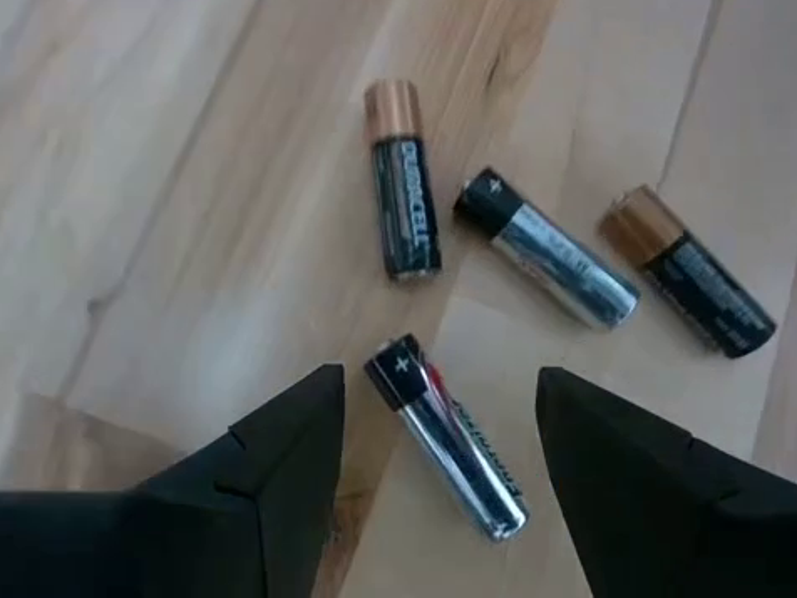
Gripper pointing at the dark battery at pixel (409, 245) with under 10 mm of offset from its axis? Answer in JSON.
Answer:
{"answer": false}
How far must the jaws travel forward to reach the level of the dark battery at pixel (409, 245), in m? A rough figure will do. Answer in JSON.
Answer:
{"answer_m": 0.03}
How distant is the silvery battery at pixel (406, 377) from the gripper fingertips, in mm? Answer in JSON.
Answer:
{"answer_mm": 16}
